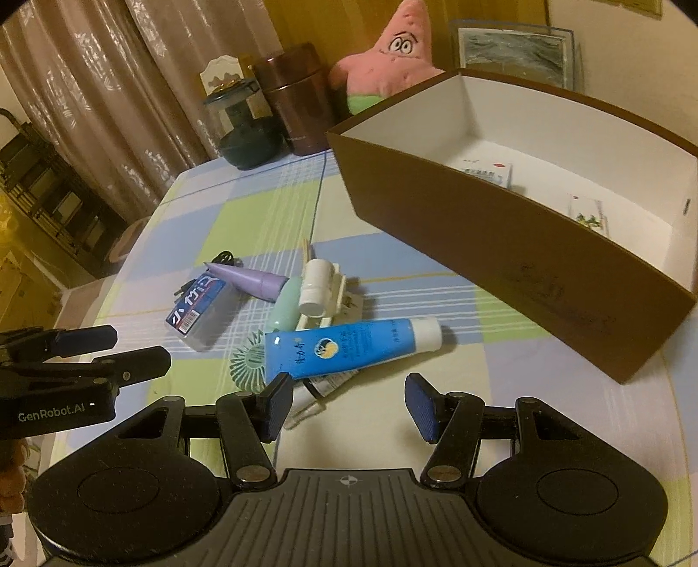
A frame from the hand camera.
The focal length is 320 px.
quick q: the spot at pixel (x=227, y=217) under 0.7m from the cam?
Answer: Yes.
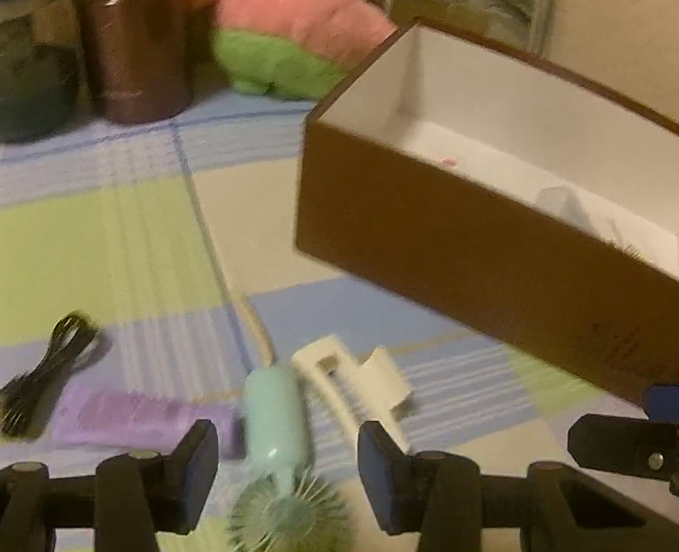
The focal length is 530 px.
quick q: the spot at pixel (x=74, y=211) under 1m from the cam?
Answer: Yes.
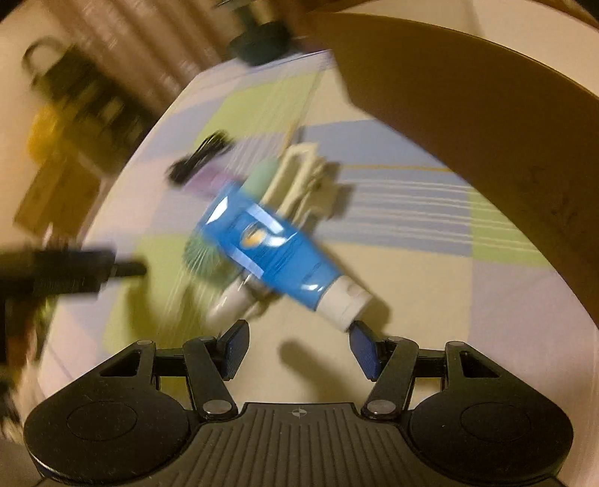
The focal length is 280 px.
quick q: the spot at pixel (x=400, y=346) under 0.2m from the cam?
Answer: Yes.
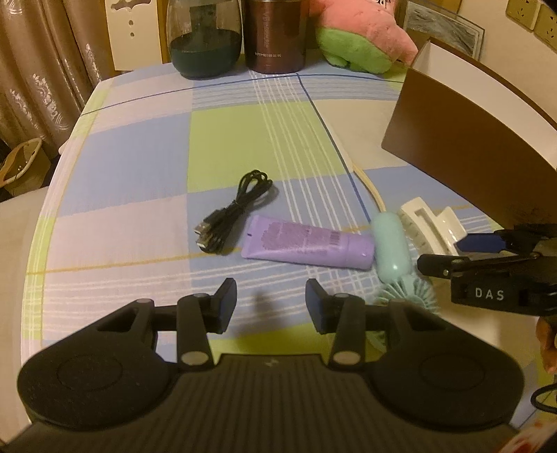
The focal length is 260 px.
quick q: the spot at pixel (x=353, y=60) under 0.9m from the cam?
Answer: Yes.
